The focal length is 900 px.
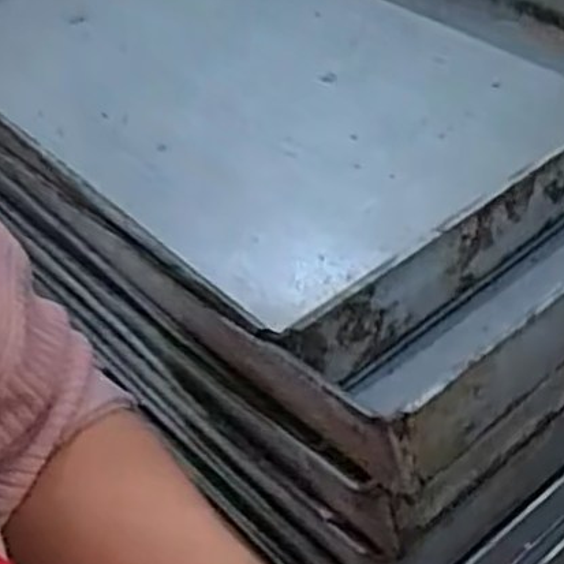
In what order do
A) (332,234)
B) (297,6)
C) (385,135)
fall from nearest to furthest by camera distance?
(332,234) → (385,135) → (297,6)

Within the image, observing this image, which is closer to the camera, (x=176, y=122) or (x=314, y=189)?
(x=314, y=189)

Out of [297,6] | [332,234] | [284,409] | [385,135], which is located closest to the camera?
[284,409]

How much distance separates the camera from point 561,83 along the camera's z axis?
2.065ft

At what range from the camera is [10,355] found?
365 mm

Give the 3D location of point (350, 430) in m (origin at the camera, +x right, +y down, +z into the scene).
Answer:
(0.030, 0.065, 0.391)

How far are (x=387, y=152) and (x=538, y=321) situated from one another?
0.257m

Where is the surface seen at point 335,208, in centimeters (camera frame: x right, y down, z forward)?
(3.5, -4.6, 57.8)

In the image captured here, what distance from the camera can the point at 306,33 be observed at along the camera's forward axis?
751mm

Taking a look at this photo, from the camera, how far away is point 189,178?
0.639m

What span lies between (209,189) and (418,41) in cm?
22.5

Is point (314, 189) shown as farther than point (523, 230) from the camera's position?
Yes

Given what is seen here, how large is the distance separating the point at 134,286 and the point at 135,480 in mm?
198

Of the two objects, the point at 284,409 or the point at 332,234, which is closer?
the point at 284,409

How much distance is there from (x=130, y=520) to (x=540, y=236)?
0.278 metres

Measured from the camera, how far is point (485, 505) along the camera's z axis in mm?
488

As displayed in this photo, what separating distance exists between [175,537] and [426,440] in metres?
0.110

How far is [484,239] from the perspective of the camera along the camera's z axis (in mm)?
468

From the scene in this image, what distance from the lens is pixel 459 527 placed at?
483 mm

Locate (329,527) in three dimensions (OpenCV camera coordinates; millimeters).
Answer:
(26, 134, 482)

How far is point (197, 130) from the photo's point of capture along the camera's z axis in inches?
26.38

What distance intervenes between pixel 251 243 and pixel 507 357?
0.723ft

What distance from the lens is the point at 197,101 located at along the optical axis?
697 mm
